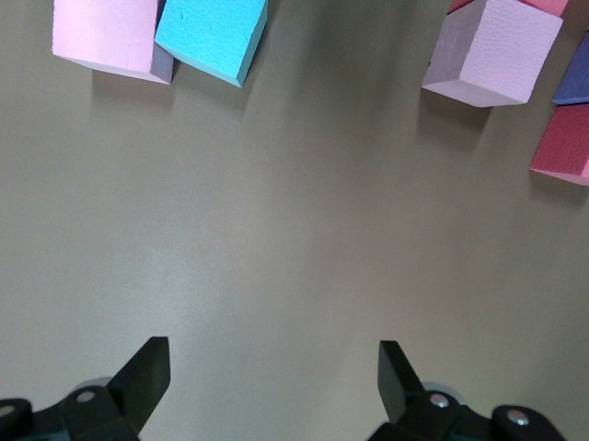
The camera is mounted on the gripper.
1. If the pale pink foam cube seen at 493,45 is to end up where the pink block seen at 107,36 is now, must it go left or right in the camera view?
Left
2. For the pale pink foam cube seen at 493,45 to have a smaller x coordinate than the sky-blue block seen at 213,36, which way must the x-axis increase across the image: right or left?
Left
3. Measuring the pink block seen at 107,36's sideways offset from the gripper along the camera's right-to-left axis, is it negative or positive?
Positive
